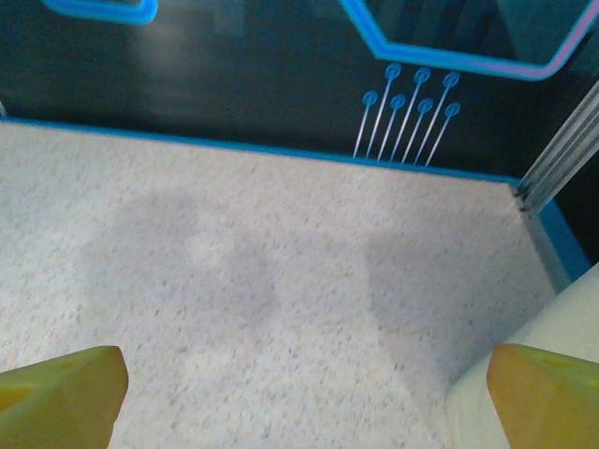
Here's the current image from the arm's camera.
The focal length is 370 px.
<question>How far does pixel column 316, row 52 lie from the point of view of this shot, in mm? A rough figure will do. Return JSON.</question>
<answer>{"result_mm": 432}</answer>
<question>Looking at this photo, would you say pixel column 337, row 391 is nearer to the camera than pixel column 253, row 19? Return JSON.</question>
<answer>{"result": true}</answer>
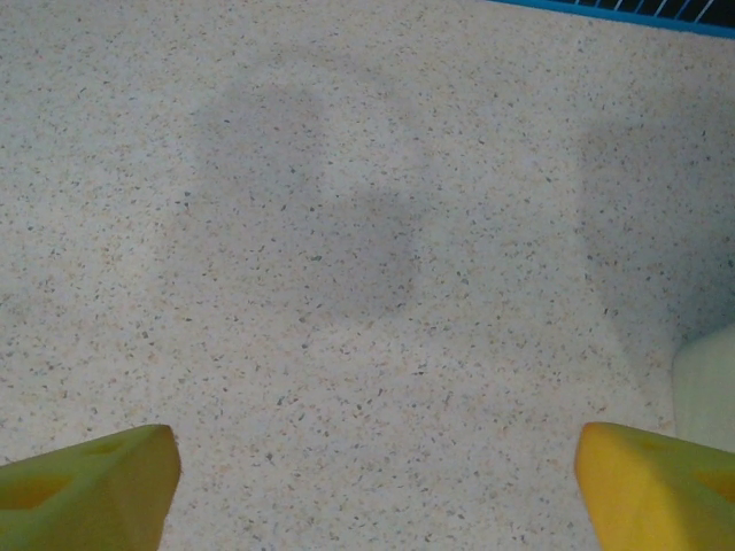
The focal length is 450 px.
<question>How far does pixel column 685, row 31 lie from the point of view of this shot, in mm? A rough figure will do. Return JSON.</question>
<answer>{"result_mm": 393}</answer>
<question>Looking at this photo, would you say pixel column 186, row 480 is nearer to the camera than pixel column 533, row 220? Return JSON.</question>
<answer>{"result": true}</answer>
